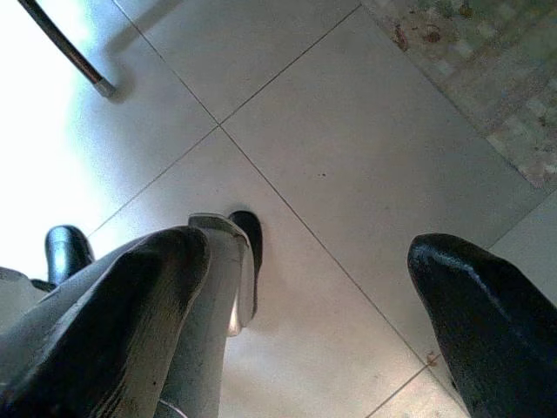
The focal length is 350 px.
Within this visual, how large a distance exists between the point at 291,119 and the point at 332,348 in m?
0.424

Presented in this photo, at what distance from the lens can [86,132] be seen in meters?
0.632

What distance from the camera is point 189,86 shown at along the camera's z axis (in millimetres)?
629

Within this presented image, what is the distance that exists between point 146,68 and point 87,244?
0.335 m

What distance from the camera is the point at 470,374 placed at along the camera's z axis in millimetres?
75

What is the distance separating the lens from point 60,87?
0.631m

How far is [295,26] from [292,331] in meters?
0.550

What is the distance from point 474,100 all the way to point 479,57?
76mm

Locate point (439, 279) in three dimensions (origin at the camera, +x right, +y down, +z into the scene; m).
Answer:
(0.039, 0.018, 0.084)

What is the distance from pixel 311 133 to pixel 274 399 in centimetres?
48.9

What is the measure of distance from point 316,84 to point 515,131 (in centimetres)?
37.8

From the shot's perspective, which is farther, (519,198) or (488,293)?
(519,198)

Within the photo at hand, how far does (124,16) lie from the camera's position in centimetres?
64.5

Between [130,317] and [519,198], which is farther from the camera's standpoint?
[519,198]

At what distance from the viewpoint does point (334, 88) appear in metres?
0.643

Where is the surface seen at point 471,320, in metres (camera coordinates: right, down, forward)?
(0.040, 0.024, 0.072)

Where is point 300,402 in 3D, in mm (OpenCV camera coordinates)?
(41, 362, 645)

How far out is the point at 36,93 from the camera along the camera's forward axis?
627 mm

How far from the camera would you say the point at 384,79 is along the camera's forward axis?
646 mm

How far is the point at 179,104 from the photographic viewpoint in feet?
2.090

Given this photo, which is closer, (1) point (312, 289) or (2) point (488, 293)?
(2) point (488, 293)
